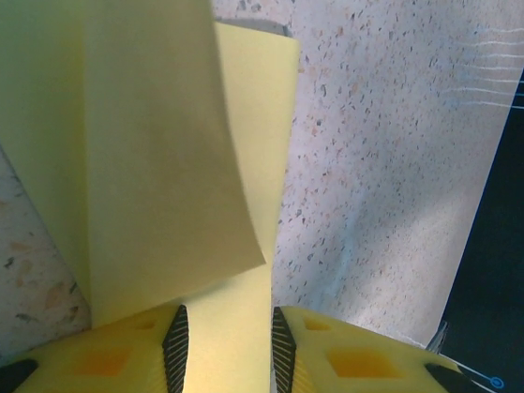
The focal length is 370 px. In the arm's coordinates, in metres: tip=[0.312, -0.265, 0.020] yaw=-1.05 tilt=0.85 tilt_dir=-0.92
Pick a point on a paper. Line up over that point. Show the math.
Paper: at (243, 152)
Where the gripper would land: (201, 305)
Error right in the picture ≈ 0.016 m
Error up in the picture ≈ 0.040 m
Picture right, in the arm's axes = (cos(yaw), sin(yaw)) = (cos(-1.05), sin(-1.05)) = (0.498, -0.867)
Picture up, in the arm's axes = (-sin(yaw), cos(yaw)) = (0.867, 0.498)
Move = error right * picture right + error up * picture up = 0.016 * (0.498, -0.867) + 0.040 * (0.867, 0.498) = (0.043, 0.006) m
Goal = tip + move = (0.312, -0.265) + (0.043, 0.006) = (0.355, -0.259) m
Distance to move = sqrt(0.043^2 + 0.006^2) = 0.043 m
Lined up already (within 0.02 m)? 0.043 >= 0.02, so no
